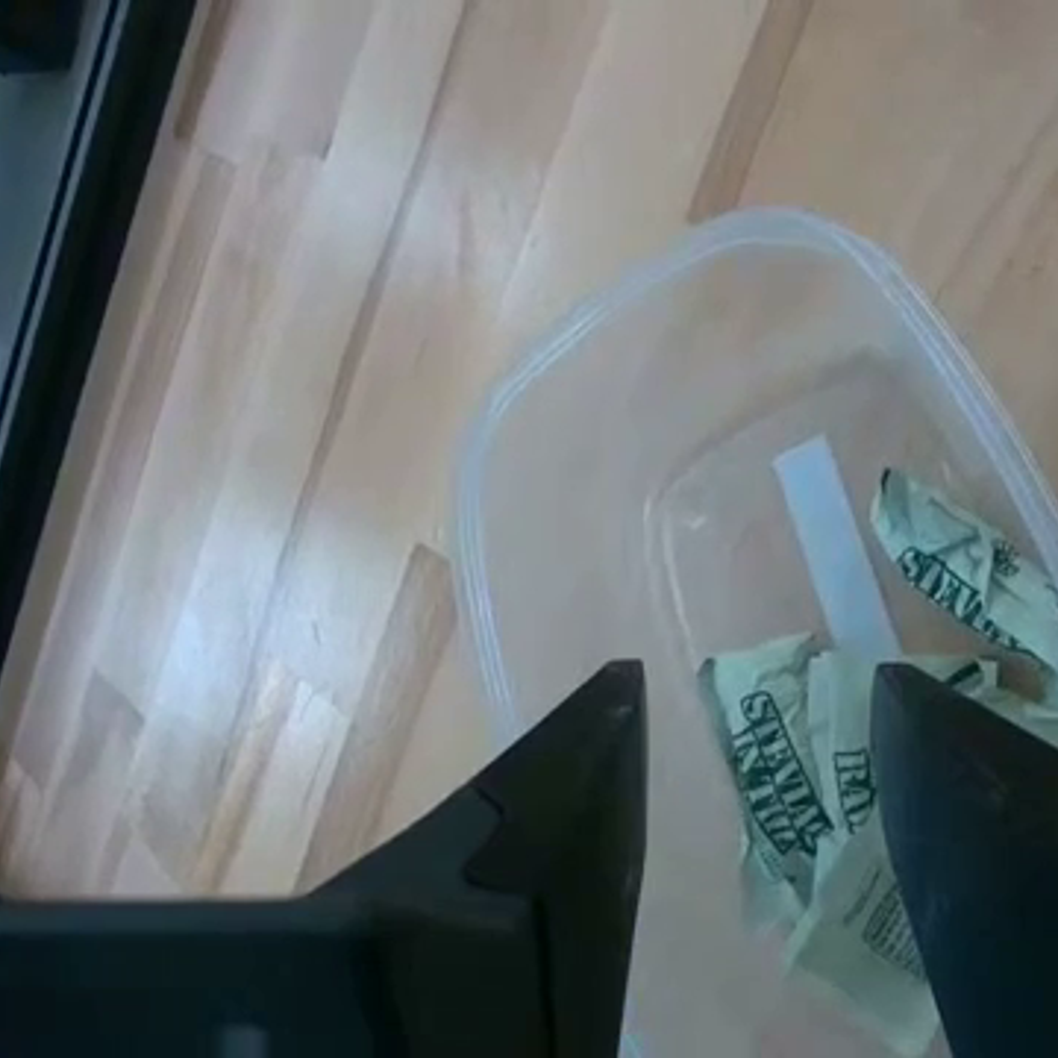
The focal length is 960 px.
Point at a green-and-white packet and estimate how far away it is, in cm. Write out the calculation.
Location: (950, 553)
Edge pixels: (966, 624), (1032, 562)
Span in pixels = √((1032 - 966)² + (624 - 562)²) = 91 px
Physical span ≈ 1.4 cm
Depth = focal length × physical span / span in pixels = 960 × 1.4 / 91 = 14.8 cm
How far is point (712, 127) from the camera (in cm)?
20.6
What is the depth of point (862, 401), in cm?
18.3
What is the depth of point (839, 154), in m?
0.19
